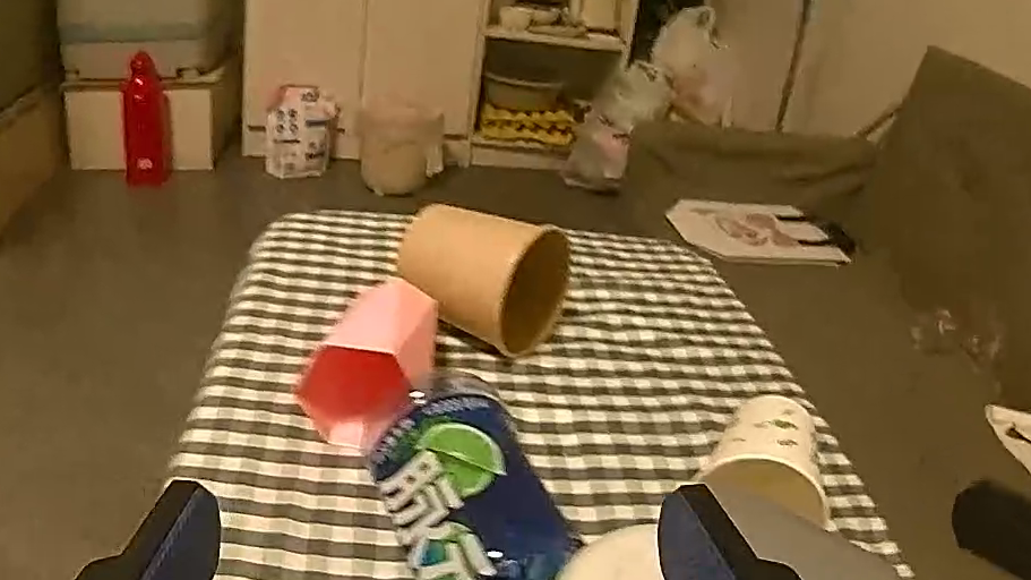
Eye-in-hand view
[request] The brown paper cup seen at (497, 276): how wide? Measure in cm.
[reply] about 7.5 cm
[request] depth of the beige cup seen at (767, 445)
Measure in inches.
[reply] about 11.5 in
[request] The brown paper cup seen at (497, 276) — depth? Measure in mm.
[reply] about 405 mm
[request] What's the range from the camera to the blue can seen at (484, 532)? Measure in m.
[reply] about 0.240 m
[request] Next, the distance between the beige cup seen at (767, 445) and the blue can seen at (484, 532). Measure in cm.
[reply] about 14.6 cm
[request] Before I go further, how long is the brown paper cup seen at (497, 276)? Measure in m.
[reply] about 0.118 m
